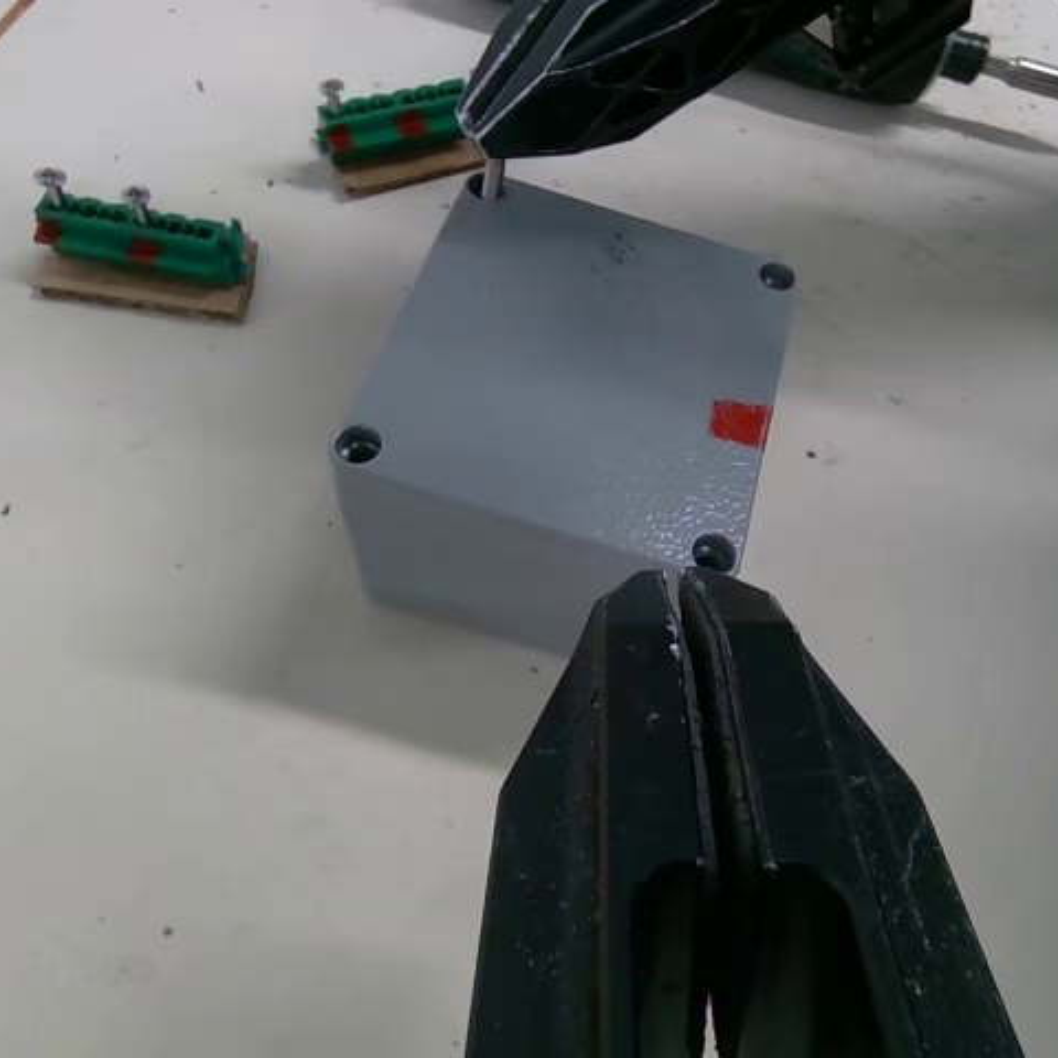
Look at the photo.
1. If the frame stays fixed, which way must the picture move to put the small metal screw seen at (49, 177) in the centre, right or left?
right
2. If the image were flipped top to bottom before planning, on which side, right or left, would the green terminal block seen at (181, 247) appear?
left
